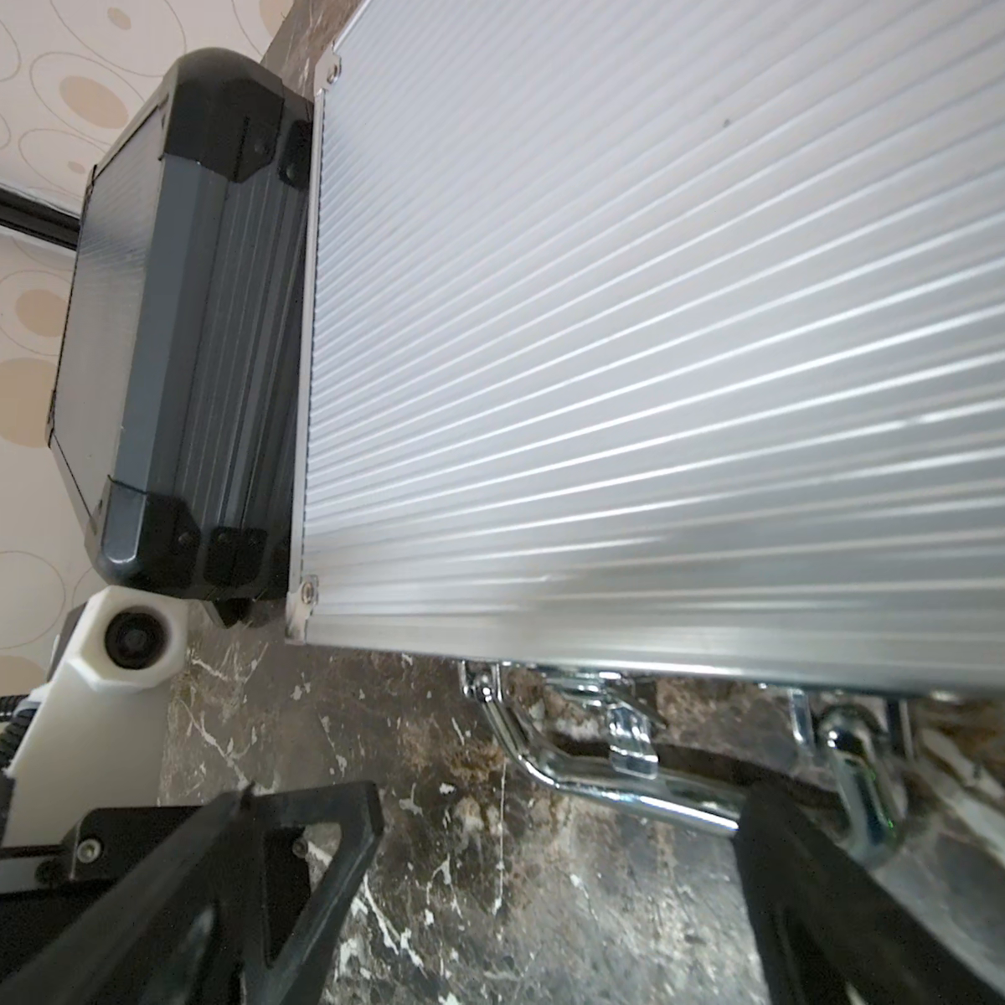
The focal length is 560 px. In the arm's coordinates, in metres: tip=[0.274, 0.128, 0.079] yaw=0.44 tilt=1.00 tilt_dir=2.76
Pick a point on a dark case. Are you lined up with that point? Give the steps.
Dark case: at (172, 413)
Going straight down, the gripper lands at: (705, 754)
Offset right in the picture ~ -0.185 m
Offset up in the picture ~ 0.110 m
Picture right, in the arm's axes = (cos(yaw), sin(yaw)) = (cos(0.44), sin(0.44)) = (0.905, 0.426)
Picture up, in the arm's axes = (-sin(yaw), cos(yaw)) = (-0.426, 0.905)
Move = offset right * picture right + offset up * picture up = -0.185 * (0.905, 0.426) + 0.110 * (-0.426, 0.905) = (-0.214, 0.021) m
New position = tip + move = (0.274, 0.128) + (-0.214, 0.021) = (0.060, 0.149) m
Length of the move = sqrt((-0.214)**2 + 0.021**2) = 0.215 m
Lined up (within 0.02 m)? 0.215 >= 0.02, so no
